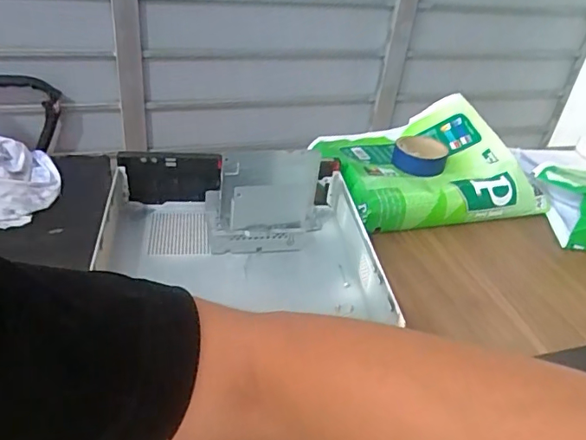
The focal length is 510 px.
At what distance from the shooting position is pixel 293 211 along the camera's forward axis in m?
0.716

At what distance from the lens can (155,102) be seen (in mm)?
1275

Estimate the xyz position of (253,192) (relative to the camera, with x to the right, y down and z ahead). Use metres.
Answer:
(-0.049, -0.034, 0.637)

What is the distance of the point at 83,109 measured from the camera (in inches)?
47.29

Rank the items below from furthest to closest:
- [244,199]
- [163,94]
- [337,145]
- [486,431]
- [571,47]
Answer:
[571,47], [163,94], [337,145], [244,199], [486,431]

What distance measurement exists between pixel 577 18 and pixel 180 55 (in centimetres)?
138.4

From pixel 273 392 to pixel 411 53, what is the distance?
1.531m

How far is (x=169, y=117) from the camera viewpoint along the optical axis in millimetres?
1335

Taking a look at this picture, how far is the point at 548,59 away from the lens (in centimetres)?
178.9

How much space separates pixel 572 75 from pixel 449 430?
2020 millimetres

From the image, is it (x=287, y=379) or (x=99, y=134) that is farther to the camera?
(x=99, y=134)

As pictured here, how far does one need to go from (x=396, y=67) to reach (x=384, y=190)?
96.5 cm

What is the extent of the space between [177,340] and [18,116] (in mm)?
1092

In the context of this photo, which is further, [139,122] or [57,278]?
[139,122]

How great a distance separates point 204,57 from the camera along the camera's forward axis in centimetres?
126.0

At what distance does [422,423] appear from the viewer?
186 millimetres

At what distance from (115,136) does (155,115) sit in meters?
0.113

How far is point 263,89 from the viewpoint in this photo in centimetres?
139.9

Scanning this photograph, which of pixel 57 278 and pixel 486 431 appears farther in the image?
pixel 57 278

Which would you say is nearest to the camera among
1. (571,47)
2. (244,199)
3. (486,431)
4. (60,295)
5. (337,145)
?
(486,431)

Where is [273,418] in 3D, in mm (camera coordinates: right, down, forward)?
(-8, 89, 229)

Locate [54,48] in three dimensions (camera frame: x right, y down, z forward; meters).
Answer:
(-0.528, -0.379, 1.136)

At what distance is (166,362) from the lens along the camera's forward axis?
0.238 metres
